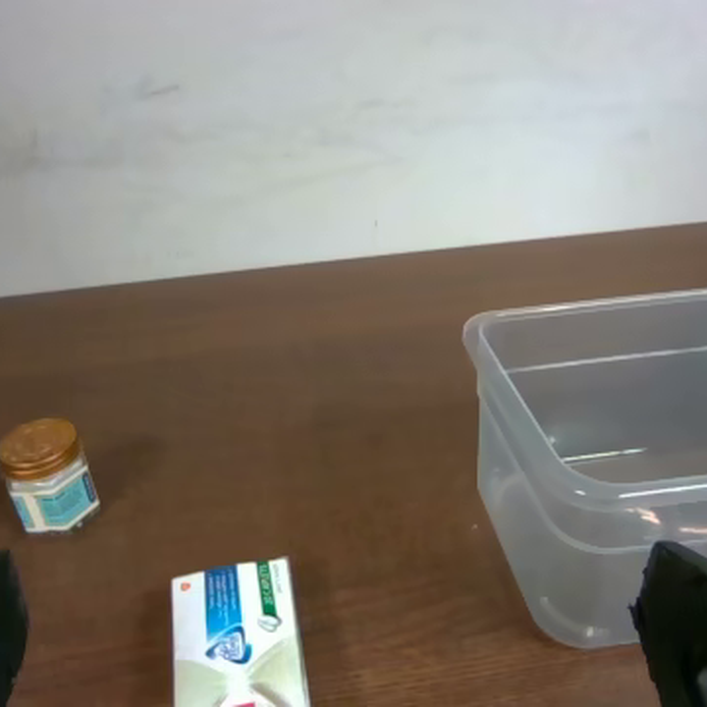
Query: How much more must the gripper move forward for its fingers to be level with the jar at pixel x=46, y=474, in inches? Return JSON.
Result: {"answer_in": 7.4}
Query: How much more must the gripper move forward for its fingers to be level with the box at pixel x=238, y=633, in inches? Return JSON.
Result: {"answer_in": 4.1}
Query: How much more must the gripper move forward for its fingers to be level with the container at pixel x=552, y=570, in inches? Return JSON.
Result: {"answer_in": 4.5}
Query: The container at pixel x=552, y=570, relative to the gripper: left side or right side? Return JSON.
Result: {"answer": "right"}
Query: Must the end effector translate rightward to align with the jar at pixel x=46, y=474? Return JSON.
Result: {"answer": false}
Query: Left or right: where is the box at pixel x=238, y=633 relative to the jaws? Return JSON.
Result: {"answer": "left"}
